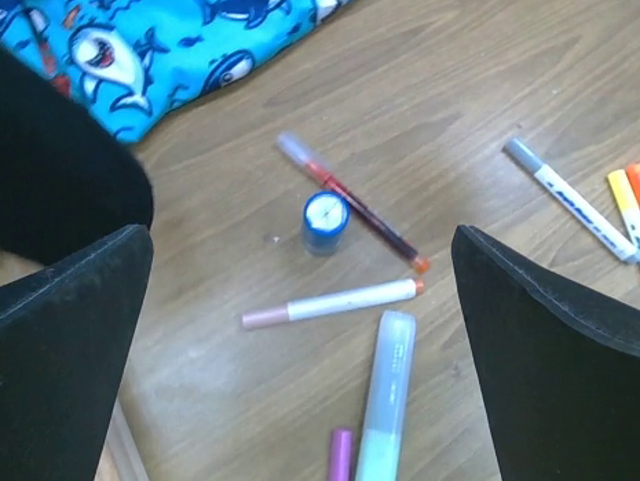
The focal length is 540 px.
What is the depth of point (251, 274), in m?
0.368
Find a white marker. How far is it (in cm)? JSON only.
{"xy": [569, 197], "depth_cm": 39.3}
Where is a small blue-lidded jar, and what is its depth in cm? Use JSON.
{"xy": [326, 212], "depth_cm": 32.5}
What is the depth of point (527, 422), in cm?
9.8
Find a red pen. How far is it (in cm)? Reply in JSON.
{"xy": [289, 144], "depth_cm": 39.6}
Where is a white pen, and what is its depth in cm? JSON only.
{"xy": [384, 294], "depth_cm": 36.1}
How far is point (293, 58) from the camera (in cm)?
43.0
